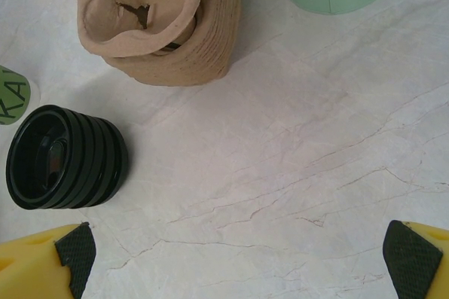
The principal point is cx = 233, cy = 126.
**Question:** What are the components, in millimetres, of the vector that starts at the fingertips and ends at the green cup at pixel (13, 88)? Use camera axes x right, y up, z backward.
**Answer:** (-258, 80, -249)

